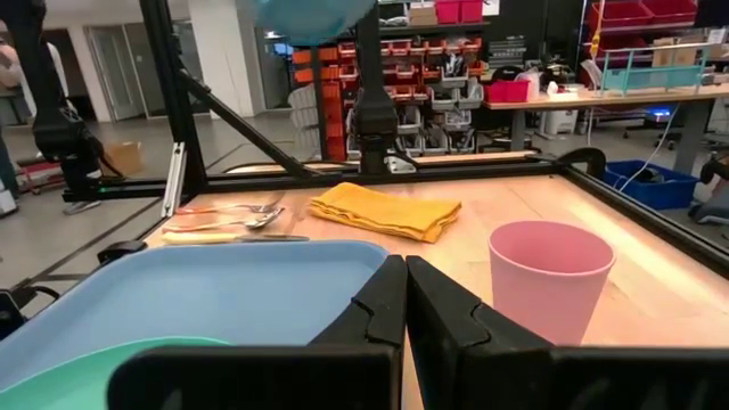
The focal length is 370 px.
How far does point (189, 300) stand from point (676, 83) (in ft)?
9.776

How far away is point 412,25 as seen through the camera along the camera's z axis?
2.257m

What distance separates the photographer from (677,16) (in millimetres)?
3205

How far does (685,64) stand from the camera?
7.556 feet

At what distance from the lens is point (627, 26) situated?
10.429 ft

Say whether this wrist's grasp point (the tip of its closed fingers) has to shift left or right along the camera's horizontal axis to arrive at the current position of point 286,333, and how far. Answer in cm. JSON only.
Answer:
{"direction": "left", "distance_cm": 8.7}

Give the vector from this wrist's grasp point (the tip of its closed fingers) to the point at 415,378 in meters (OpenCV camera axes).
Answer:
(0.028, 0.118, 0.182)

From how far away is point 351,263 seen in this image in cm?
45.7

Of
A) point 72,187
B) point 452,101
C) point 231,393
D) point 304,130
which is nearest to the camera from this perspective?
point 231,393

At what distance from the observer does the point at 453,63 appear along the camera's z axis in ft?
7.248

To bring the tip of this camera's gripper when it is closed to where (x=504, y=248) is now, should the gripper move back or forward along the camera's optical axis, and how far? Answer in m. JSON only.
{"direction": "forward", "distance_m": 0.177}

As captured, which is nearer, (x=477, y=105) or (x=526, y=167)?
(x=526, y=167)

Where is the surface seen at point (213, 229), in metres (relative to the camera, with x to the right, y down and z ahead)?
(-0.242, 0.036, 0.581)

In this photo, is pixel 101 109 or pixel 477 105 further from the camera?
pixel 101 109

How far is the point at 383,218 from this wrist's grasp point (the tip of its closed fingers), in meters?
0.446

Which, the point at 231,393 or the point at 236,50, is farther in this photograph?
the point at 236,50

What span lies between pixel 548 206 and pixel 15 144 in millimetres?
4814

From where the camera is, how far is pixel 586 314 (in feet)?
0.805

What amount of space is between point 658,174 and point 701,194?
0.860 ft

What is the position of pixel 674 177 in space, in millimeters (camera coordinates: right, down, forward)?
(2087, -202, 2464)

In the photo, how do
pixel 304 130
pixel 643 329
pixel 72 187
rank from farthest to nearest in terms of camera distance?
pixel 304 130
pixel 72 187
pixel 643 329

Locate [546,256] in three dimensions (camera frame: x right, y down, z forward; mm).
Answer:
(141, 39, 288)

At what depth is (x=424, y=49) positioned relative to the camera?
2.248m

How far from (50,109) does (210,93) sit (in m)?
0.289

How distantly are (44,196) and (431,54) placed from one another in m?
3.802

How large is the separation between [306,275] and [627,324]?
0.329m

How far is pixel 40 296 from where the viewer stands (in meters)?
0.405
